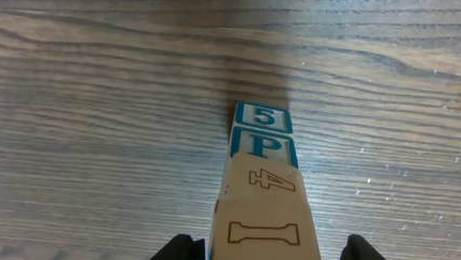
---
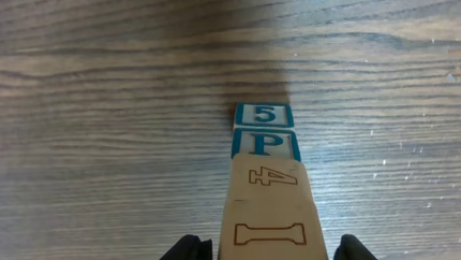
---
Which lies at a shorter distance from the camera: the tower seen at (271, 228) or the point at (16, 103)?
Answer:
The tower seen at (271, 228)
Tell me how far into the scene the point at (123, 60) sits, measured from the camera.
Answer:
19.0cm
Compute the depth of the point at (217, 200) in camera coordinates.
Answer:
22.7cm
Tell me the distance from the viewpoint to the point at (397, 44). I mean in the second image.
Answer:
17.4cm
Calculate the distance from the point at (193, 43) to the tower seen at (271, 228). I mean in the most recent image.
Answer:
11.4cm
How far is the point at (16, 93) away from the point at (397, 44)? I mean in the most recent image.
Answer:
20.9cm
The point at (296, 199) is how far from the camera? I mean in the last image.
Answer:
11.3cm
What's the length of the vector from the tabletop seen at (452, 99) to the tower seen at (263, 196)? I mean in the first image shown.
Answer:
13.9cm
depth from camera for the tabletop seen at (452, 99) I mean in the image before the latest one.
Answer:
18.4cm
